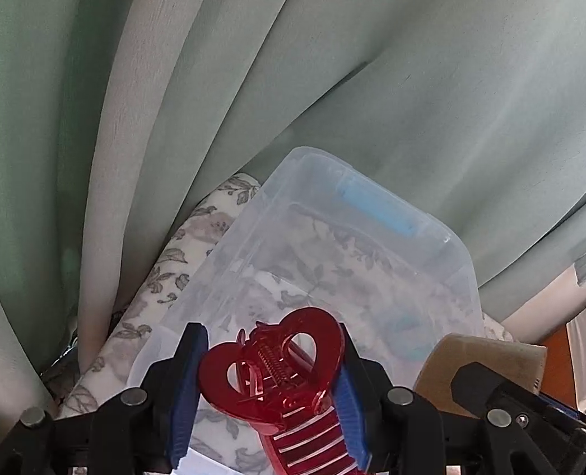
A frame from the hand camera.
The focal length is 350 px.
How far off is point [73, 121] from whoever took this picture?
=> 23.8 centimeters.
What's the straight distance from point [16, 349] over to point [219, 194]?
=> 33.2 centimeters.
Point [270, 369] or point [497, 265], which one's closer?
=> Point [270, 369].
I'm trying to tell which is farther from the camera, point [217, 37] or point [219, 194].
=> Point [219, 194].
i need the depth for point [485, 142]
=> 37.7 centimeters.
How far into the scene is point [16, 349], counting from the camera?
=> 16.9 centimeters.
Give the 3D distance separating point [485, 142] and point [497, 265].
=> 20.3 centimeters.
